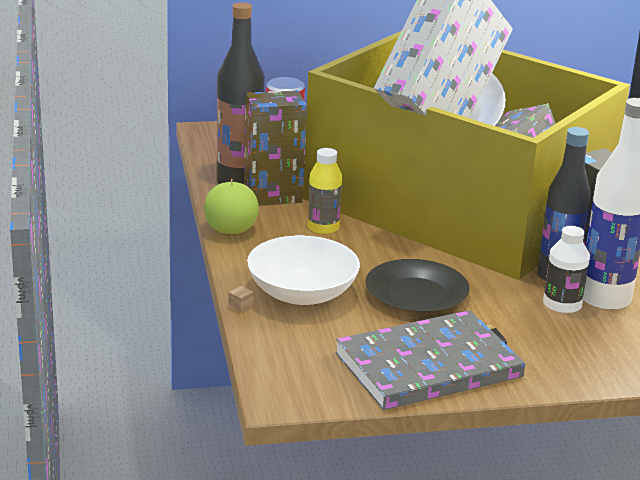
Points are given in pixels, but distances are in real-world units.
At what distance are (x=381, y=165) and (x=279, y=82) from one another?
0.330 meters

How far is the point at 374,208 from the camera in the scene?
2086 millimetres

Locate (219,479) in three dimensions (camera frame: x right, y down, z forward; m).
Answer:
(-0.188, 0.447, 2.500)

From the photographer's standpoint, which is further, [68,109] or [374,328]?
[68,109]

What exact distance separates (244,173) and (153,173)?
4.953 feet

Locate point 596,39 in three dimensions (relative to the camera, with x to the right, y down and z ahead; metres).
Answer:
(0.526, -0.381, 2.547)

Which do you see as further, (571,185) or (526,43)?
(526,43)

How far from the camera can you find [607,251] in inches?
73.43

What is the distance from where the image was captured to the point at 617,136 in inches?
82.88

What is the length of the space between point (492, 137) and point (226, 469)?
0.949m

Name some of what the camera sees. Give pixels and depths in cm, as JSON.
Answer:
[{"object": "box", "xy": [275, 146], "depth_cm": 210.0}, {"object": "bottle", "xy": [325, 193], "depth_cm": 203.7}]

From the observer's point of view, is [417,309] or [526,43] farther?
[526,43]

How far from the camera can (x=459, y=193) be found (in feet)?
6.482

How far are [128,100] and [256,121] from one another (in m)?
2.091

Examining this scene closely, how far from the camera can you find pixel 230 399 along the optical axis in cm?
272.8

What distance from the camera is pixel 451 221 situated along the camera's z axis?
2004mm

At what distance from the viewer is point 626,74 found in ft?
8.513

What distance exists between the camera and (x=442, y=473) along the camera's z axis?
8.350ft
